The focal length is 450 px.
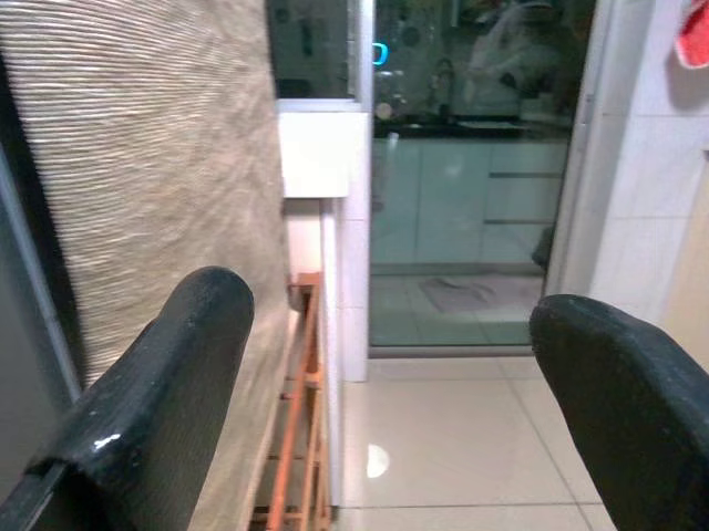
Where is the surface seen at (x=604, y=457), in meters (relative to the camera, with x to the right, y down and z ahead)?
(0.040, 0.031, 0.076)

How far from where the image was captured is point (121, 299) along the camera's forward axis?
0.170 meters

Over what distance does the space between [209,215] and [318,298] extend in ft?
1.541

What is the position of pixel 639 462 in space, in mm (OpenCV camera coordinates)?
(40, 28, 67)

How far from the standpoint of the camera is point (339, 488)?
0.923 meters

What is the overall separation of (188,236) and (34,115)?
0.090m

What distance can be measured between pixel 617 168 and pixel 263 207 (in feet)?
3.110

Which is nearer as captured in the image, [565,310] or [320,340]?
[565,310]

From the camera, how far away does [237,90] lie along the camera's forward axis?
31.3 centimetres

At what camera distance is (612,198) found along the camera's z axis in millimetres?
1054

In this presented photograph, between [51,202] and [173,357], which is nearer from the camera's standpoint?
[173,357]

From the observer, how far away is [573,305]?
9.0 centimetres

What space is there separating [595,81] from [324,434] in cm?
97.2

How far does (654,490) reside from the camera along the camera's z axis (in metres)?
0.064

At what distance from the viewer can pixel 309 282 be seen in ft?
2.306

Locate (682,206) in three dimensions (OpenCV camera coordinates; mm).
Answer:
(743, -150, 1066)

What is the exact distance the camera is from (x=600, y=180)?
107.7 cm

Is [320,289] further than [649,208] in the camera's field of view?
No

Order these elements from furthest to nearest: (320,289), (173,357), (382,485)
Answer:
1. (382,485)
2. (320,289)
3. (173,357)

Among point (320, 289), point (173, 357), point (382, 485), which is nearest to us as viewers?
point (173, 357)

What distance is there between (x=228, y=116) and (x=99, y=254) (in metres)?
0.161

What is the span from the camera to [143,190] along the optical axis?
0.179 m

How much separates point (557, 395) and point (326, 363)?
27.67 inches
